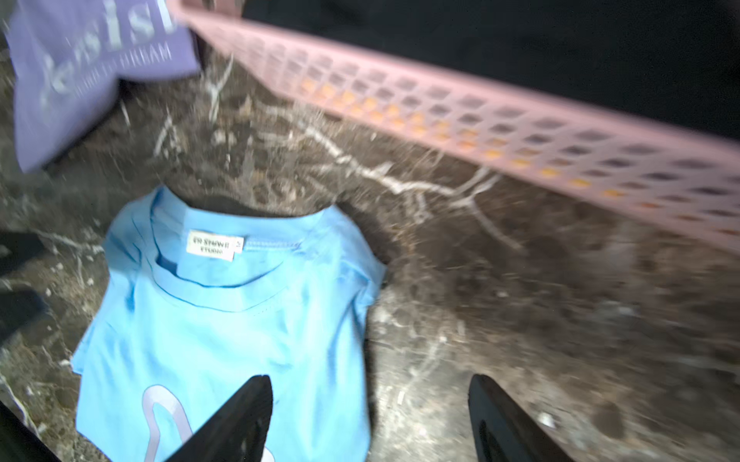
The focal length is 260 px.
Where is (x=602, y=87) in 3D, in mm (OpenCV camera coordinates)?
(118, -70, 130)

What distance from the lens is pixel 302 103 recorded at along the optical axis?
0.683 ft

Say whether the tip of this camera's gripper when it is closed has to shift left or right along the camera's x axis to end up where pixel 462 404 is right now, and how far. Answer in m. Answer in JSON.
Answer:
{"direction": "right", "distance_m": 0.058}

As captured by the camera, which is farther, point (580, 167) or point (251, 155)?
point (251, 155)

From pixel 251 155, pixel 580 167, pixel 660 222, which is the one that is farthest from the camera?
pixel 251 155

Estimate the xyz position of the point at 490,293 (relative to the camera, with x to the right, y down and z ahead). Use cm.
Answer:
(7.6, 3.2, 15.8)

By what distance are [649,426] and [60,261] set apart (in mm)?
505

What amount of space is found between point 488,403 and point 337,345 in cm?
10.9

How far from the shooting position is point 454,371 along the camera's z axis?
0.161 metres

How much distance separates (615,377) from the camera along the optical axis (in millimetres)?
138

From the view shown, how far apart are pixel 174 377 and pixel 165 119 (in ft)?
0.723

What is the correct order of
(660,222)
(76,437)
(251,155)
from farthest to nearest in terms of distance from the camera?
(76,437)
(251,155)
(660,222)

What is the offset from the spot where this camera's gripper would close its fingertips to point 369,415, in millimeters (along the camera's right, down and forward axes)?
(1, 62, 80)

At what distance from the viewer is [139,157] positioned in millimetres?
259

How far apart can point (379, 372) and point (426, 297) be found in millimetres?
58

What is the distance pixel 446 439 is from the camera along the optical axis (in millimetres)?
159

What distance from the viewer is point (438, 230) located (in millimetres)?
170

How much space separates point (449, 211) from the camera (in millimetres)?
169

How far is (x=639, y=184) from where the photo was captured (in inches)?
4.07

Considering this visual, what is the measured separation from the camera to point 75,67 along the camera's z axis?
0.251 m

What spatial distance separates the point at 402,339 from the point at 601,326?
0.362ft

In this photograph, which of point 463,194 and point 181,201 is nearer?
point 463,194

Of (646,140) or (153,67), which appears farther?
(153,67)

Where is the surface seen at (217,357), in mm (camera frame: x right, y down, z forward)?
(-113, 86, 198)

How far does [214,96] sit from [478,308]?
274 mm

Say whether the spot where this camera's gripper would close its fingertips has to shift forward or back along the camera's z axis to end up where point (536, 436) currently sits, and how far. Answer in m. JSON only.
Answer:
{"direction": "back", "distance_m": 0.032}

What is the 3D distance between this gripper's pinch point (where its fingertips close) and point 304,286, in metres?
0.096
